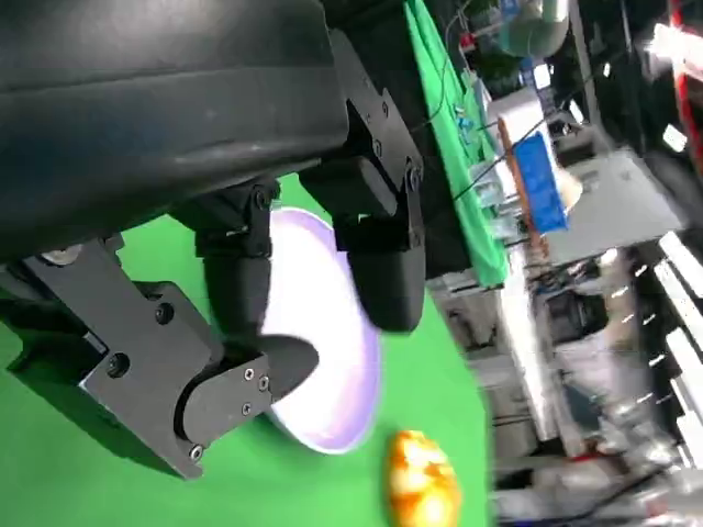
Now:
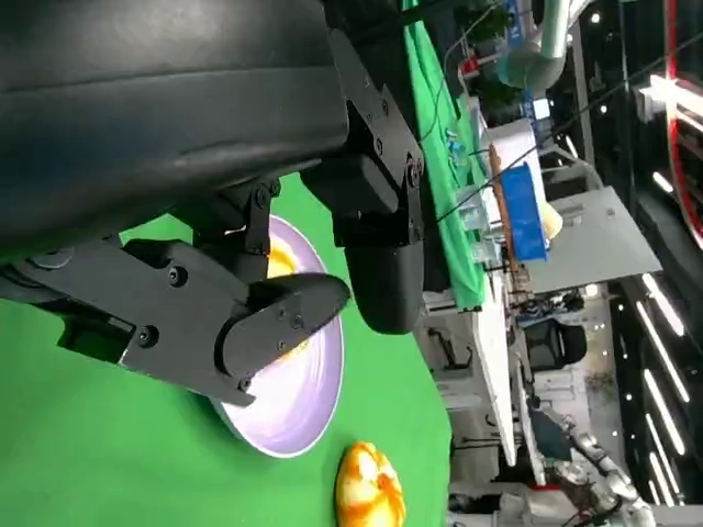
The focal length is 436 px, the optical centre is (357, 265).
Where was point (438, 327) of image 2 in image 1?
[458, 309]
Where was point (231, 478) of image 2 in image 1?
[285, 478]
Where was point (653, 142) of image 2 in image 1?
[660, 101]
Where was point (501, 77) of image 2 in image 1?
[503, 47]
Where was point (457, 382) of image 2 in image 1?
[483, 361]
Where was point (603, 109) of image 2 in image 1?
[606, 71]
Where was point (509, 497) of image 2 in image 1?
[541, 472]
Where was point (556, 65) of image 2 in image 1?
[559, 28]
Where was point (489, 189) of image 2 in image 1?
[502, 163]
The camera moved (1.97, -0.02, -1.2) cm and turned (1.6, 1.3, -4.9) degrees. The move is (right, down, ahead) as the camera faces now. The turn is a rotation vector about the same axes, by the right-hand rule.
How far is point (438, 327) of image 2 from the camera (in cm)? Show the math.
Same point in image 1: (458, 309)
Lens distortion: small
Without the rotation = (458, 309) rotated by (-1.6, -1.3, 4.9) degrees = (443, 329)
Shift in x = 443 − 438 = 5 px, too small to triangulate
Estimated depth ≈ 357.8 cm
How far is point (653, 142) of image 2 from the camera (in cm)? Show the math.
Same point in image 1: (660, 101)
Lens distortion: small
Without the rotation = (660, 101) rotated by (-1.6, -1.3, 4.9) degrees = (655, 142)
Shift in x = 655 − 653 = 2 px, too small to triangulate
Estimated depth ≈ 473.3 cm
